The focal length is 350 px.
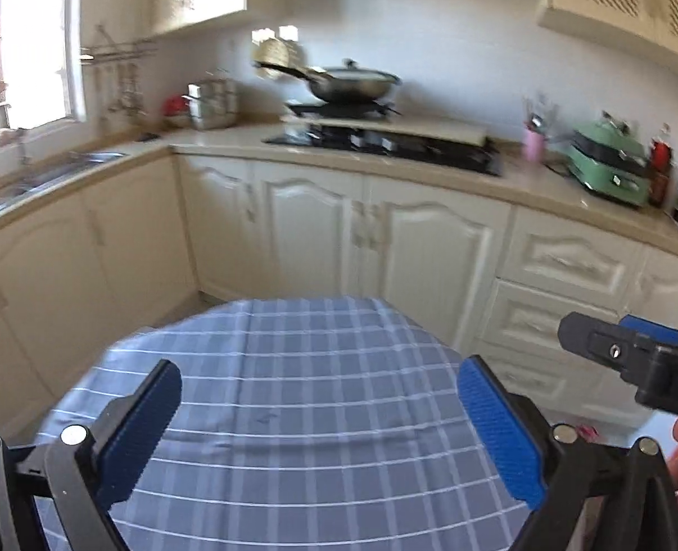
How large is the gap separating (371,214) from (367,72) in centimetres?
49.3

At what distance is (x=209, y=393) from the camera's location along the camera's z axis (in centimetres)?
35.5

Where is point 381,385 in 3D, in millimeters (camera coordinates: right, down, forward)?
(49, 124, 377)

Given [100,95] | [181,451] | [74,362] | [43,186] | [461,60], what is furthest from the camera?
[100,95]

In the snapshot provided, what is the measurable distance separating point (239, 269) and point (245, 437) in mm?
1111

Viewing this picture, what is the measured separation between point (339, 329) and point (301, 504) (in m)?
0.24

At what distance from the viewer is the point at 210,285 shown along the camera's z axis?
1.52 meters

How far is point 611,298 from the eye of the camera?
73.9 cm

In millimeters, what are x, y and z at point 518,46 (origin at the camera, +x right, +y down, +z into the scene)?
(691, -842, 954)

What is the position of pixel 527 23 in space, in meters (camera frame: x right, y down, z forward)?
(0.723, -0.922, 0.887)

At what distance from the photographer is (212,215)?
50.30 inches

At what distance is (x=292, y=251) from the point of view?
118.6cm

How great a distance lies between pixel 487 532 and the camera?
22.1 cm

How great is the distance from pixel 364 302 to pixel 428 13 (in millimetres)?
1228

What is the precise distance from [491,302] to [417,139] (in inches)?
22.68

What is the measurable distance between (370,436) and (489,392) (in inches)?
10.16

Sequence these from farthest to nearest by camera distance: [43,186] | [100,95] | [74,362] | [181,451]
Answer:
[100,95] > [74,362] > [43,186] > [181,451]

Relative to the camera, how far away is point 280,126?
1.42 meters

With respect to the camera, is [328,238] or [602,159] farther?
[328,238]

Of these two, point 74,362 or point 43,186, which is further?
point 74,362

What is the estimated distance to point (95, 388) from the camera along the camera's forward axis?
1.091 ft

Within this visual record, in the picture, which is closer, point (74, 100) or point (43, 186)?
point (43, 186)

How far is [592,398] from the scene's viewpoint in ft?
2.97
